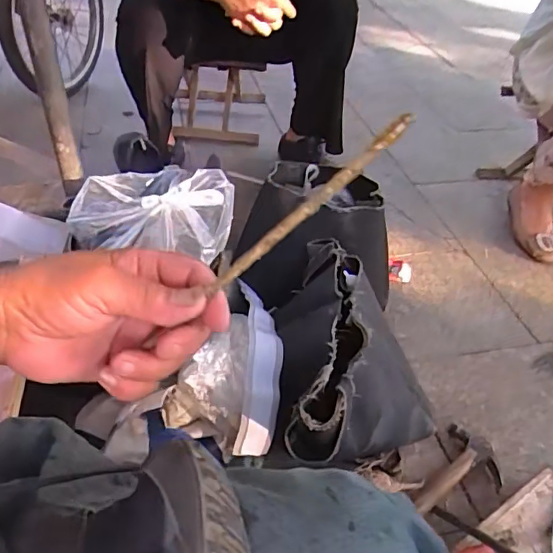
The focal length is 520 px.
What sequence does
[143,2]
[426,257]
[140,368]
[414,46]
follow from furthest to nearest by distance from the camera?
[414,46] → [426,257] → [143,2] → [140,368]

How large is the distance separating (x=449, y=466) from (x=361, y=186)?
476 millimetres

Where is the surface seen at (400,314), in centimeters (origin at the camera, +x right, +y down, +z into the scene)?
(24.0, 7.4, 101.5)

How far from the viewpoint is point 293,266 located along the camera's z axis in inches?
34.17

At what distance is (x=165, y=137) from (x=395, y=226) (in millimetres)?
671

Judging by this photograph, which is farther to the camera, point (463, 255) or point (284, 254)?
point (463, 255)

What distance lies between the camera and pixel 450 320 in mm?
1003

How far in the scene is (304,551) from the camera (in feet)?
0.903

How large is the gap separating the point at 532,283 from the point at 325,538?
0.961 metres

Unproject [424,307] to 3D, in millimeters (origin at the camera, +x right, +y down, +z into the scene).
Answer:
(291, 61, 1030)

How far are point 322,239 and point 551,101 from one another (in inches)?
22.22

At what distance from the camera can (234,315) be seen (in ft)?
2.464

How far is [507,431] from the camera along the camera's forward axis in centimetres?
83.0

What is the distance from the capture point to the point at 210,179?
0.781m

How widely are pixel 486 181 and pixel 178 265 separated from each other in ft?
4.065

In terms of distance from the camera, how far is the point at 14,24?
168.3 cm

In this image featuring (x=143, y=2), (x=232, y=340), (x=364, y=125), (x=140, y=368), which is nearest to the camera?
(x=140, y=368)

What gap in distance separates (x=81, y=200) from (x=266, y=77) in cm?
83.6

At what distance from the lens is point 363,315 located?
2.313 ft

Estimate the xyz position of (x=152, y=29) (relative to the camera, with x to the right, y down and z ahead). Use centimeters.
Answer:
(-25.0, -49.8, 105.2)

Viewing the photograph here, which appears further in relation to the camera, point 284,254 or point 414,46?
point 414,46

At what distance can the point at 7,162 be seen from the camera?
151.2 cm

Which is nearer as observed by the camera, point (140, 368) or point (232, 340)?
point (140, 368)
